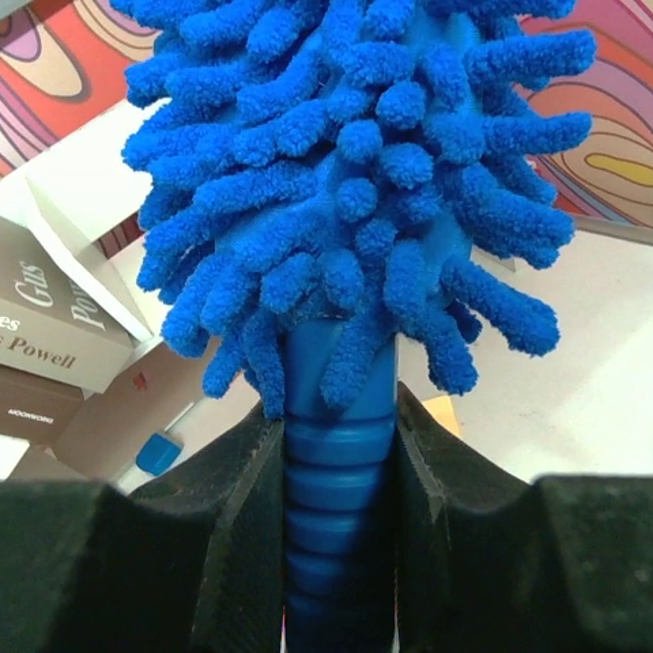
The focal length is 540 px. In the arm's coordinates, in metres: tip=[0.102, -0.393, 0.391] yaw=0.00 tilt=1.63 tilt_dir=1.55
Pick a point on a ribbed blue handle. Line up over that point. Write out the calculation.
Ribbed blue handle: at (338, 452)
Where the gripper would land: (339, 390)
Offset right in the image ≈ 0.009 m
Offset up in the image ≈ -0.034 m
Image right, in the arm's axes = (cos(yaw), sin(yaw)) = (cos(0.00), sin(0.00)) = (1.000, 0.000)
Image up, in the arm's axes = (-sin(yaw), cos(yaw)) = (0.000, 1.000)
Move = offset right × image right + offset up × image up = 0.009 × (1.000, 0.000) + (-0.034) × (0.000, 1.000) = (0.009, -0.034) m
New position = tip + move = (0.102, -0.393) + (0.009, -0.034) = (0.111, -0.427) m
Length of the move = √(0.009² + (-0.034)²) = 0.035 m
Lined up to begin with (within 0.02 m)? 0.035 ≥ 0.02, so no
